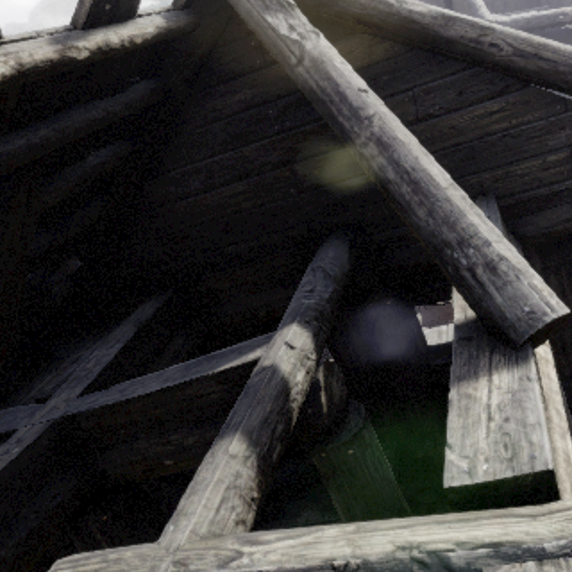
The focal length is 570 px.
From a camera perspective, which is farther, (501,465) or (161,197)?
(161,197)

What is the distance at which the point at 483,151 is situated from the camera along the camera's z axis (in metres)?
5.72

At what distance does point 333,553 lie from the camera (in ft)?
8.21

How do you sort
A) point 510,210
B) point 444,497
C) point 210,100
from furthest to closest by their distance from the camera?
point 444,497
point 210,100
point 510,210

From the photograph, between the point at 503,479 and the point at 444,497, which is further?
the point at 444,497

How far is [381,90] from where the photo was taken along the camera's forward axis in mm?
5771

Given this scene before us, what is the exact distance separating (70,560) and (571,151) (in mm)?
5354

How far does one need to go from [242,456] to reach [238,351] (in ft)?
4.47

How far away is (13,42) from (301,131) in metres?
3.09

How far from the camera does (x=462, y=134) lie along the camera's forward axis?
5.72m

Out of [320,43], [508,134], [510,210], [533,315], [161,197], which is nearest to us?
[533,315]

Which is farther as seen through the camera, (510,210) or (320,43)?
(510,210)

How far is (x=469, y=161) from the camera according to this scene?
5.82 meters

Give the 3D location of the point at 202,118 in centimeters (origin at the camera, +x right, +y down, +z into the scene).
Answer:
(-90, -190, 649)

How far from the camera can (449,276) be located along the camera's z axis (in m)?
3.55

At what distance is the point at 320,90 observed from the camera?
426 centimetres

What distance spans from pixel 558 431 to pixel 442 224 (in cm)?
139

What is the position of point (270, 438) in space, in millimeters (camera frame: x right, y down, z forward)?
(-69, 934, 3687)

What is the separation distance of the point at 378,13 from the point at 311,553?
474cm

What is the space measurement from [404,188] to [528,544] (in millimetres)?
2277

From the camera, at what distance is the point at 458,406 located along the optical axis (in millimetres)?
3024

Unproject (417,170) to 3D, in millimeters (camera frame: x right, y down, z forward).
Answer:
(891, -778, 3706)

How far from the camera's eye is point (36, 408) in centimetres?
565
